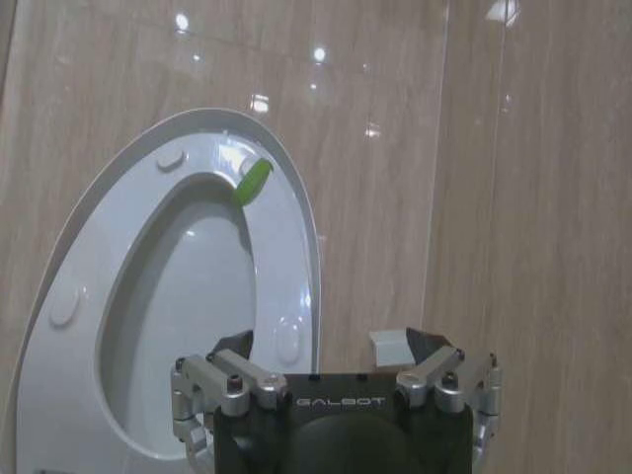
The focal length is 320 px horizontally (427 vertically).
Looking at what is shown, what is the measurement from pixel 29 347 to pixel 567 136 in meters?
0.757

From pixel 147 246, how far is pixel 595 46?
67.7 centimetres

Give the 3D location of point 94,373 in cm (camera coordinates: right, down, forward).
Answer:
(-28.4, 12.5, 40.4)

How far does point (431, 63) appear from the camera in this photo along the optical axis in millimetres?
848

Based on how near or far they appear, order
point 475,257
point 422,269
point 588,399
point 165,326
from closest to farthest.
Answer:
point 588,399
point 165,326
point 475,257
point 422,269

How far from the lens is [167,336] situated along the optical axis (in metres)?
0.490

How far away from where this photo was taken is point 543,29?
0.548m

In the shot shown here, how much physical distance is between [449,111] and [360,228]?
1.120 feet

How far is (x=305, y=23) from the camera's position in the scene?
82.3 cm

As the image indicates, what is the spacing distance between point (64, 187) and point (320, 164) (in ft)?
2.003

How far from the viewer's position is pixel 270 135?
1.829ft

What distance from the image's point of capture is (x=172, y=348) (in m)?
0.488

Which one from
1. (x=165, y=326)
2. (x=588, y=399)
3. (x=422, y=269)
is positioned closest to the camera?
(x=588, y=399)

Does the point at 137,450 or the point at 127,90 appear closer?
the point at 137,450

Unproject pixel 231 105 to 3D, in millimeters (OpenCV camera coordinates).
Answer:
(-216, -256, 797)

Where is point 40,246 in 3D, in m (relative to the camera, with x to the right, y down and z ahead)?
(-0.643, 0.007, 0.739)

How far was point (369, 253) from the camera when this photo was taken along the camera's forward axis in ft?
2.553

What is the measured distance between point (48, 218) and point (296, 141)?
0.598 meters

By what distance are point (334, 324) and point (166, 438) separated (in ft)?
1.324

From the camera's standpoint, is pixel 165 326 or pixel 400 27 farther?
pixel 400 27

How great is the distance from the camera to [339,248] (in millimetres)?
775

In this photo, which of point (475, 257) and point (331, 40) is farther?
point (331, 40)

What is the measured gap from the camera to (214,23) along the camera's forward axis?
80.6 centimetres
